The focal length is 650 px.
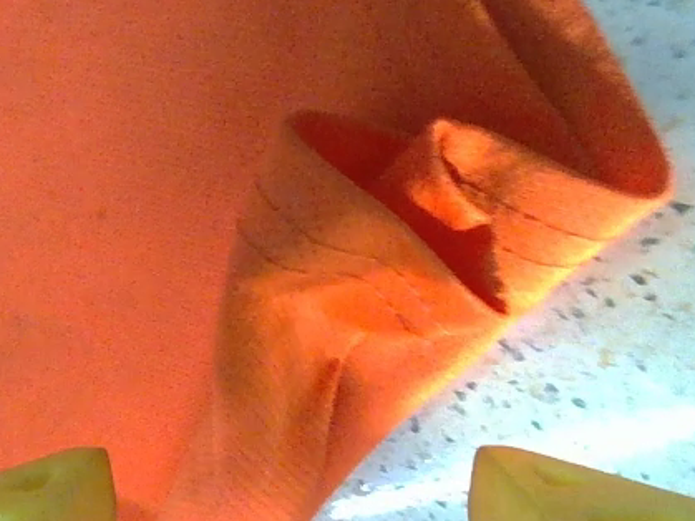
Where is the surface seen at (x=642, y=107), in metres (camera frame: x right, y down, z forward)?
(0.047, -0.024, 0.107)

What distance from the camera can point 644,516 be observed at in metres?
0.08

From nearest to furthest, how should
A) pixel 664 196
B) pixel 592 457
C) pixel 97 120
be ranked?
pixel 664 196 → pixel 592 457 → pixel 97 120

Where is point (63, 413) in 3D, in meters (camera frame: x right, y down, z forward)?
(-0.083, 0.045, 0.183)

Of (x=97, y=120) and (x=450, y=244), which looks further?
(x=97, y=120)

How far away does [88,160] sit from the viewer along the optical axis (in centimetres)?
15.2

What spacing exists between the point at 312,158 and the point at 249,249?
2.1 cm

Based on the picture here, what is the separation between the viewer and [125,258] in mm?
157

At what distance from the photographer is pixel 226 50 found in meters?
0.13

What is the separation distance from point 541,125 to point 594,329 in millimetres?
38

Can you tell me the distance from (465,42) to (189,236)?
7.4 centimetres

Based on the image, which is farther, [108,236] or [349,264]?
[108,236]

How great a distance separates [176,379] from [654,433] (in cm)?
10.5

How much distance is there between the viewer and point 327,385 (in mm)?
130

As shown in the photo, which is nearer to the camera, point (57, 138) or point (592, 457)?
point (592, 457)

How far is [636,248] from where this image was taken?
11.4 cm

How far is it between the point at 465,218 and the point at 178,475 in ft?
0.33

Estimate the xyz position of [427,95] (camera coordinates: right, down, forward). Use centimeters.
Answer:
(1.4, -3.0, 11.7)

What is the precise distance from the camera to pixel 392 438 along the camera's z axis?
0.471 ft

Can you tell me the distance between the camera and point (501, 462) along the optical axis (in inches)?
3.40

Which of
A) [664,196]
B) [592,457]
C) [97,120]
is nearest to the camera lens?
[664,196]

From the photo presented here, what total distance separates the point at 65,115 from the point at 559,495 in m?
0.13

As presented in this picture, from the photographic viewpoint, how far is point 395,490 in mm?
147
